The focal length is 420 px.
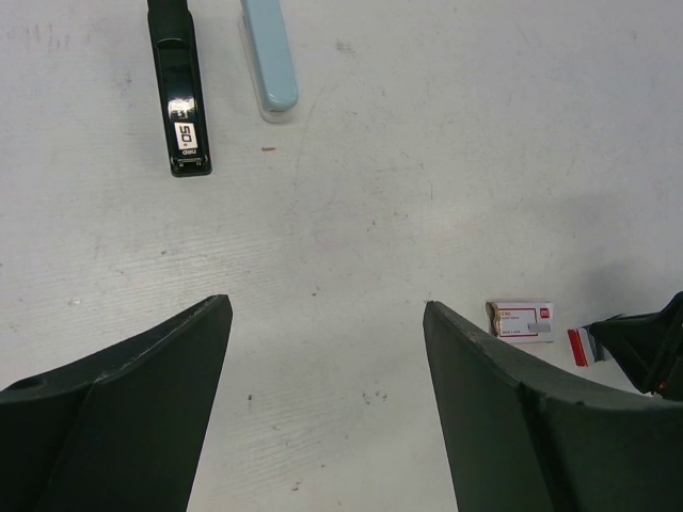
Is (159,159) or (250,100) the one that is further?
(250,100)

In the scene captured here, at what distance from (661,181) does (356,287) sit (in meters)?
0.396

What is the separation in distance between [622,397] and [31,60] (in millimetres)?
420

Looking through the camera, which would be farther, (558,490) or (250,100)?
(250,100)

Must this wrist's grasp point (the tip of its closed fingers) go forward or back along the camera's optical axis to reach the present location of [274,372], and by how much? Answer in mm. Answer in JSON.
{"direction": "forward", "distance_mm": 189}

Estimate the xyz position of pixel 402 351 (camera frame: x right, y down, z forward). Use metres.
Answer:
(0.056, 0.080, 0.370)

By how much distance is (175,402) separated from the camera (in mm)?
104

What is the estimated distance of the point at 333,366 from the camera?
13.86 inches

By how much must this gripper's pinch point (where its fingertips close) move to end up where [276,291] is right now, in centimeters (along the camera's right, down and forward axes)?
(-4.7, 0.8, 19.9)

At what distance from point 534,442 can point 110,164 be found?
351mm

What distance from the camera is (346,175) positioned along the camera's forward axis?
1.243 feet

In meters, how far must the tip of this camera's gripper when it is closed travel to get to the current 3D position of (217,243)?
0.215

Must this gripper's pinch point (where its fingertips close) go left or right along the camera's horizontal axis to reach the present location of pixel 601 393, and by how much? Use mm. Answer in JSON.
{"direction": "right", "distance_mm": 49}

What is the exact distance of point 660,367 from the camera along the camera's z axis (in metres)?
0.330

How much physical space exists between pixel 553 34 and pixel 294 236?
384 millimetres

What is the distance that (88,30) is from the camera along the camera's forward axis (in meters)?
0.335

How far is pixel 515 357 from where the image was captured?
0.301 ft

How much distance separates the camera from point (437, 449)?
14.42 inches

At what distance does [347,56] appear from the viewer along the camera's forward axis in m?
0.396

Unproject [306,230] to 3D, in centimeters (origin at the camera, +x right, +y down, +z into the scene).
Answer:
(-2.8, -2.6, 36.2)

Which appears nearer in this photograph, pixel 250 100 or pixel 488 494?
pixel 488 494

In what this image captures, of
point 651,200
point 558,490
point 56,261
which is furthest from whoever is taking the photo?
point 651,200

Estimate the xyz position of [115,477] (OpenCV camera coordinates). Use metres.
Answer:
(-0.042, 0.040, 0.077)

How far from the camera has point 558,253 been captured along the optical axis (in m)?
0.429

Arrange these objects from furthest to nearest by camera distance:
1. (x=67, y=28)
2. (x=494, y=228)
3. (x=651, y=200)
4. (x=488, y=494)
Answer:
(x=651, y=200), (x=494, y=228), (x=67, y=28), (x=488, y=494)

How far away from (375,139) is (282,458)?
0.288m

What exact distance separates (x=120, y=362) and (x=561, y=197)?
460mm
